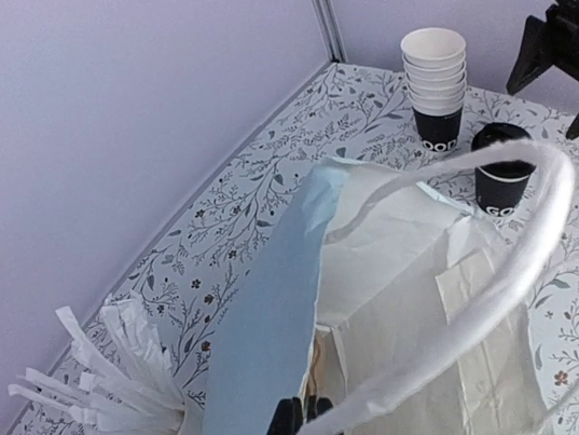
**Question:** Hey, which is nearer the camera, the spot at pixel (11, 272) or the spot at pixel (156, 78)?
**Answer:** The spot at pixel (11, 272)

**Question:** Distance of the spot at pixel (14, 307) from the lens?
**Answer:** Approx. 47.8 centimeters

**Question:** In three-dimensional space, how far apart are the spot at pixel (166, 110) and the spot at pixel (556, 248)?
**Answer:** Approx. 64.5 centimeters

